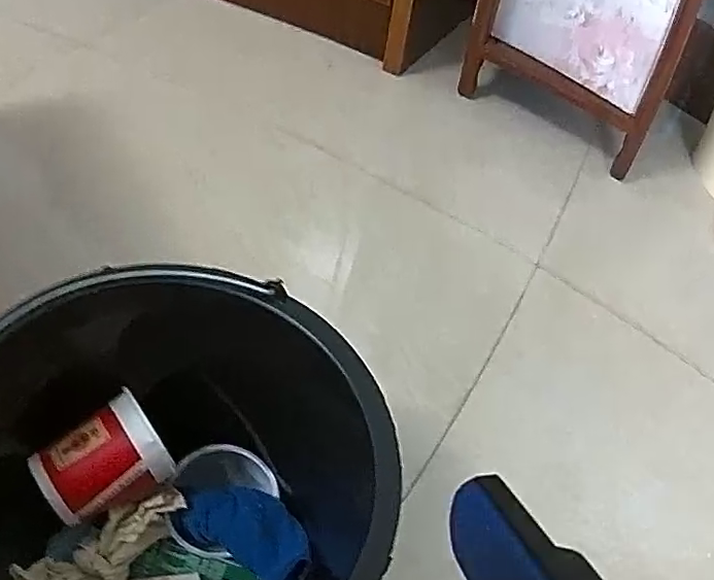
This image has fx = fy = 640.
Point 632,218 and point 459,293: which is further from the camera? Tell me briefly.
Point 632,218 is further.
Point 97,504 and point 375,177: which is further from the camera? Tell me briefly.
Point 375,177 is further.
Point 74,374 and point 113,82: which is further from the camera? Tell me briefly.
Point 113,82 is further.
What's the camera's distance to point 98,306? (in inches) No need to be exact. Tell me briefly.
Close to 13 inches.
